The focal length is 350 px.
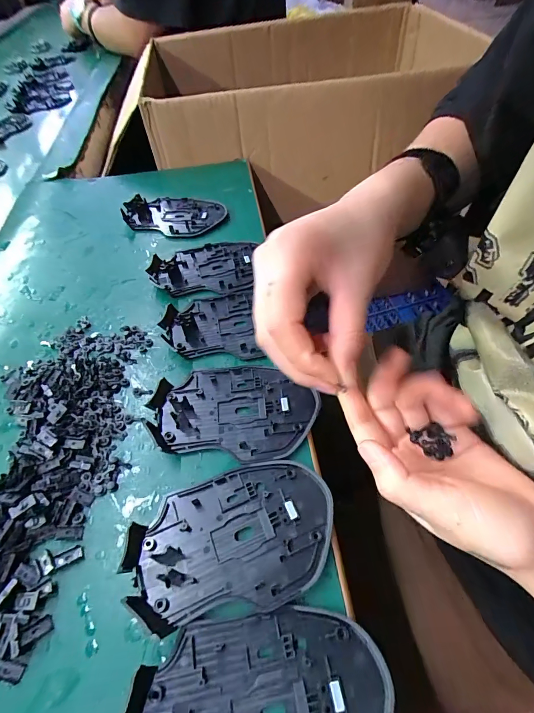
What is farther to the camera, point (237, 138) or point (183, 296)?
point (237, 138)

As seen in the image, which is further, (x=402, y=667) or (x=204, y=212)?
(x=204, y=212)

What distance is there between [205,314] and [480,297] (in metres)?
0.217

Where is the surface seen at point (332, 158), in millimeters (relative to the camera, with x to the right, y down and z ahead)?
(91, -275, 487)

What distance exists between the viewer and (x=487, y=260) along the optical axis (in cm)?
23.8

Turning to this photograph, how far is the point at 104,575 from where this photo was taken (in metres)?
0.195

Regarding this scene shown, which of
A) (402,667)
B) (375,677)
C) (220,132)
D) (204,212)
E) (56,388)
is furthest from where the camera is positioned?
(220,132)

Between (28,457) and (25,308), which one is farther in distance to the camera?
(25,308)

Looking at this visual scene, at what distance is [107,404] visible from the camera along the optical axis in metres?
0.255

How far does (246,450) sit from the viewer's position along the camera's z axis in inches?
9.09

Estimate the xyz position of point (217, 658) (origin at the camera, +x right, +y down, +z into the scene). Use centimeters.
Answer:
(-2.4, 14.7, 17.1)

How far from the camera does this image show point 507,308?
24.7 centimetres

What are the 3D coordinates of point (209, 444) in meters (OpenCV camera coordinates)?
(-0.039, 0.059, 0.235)

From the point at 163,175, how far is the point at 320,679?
51.5 centimetres

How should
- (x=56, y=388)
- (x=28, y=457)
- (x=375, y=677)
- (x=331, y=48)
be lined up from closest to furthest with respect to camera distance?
(x=375, y=677) < (x=28, y=457) < (x=56, y=388) < (x=331, y=48)

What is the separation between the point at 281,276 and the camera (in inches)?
7.02

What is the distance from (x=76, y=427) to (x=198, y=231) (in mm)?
244

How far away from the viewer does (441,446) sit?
0.228 meters

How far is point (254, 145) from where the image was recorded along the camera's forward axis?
52.5cm

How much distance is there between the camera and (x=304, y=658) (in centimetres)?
16.8

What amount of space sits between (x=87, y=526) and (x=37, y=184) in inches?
18.01

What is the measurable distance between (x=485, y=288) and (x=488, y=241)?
33mm

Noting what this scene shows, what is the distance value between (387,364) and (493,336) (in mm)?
111
